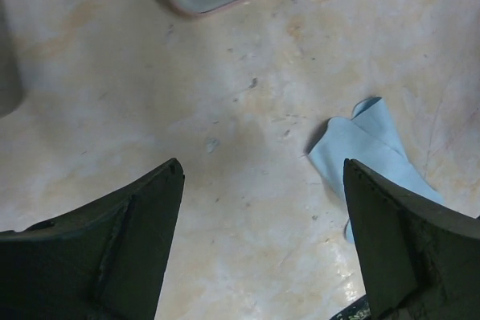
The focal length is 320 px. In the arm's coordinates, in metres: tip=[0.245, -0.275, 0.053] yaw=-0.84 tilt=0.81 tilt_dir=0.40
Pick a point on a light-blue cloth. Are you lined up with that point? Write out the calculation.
Light-blue cloth: pixel (368, 139)
Where the gripper would land if lowered straight down: (241, 152)
Offset right in the image ≈ 0.090 m
Offset up in the image ≈ 0.003 m
Image right, in the arm's axes = (cos(yaw), sin(yaw)) = (cos(-0.84), sin(-0.84)) = (0.667, -0.745)
Image up, in the arm's axes = (-sin(yaw), cos(yaw)) = (0.745, 0.667)
Move = offset right · image right + offset up · image up = 0.090 · (0.667, -0.745) + 0.003 · (0.745, 0.667) = (0.062, -0.065) m
Target = tip + move = (0.245, -0.275) + (0.062, -0.065) = (0.307, -0.340) m
Distance to move = √(0.062² + (-0.065)²) = 0.090 m
Lined up (within 0.02 m)? 0.090 ≥ 0.02, so no
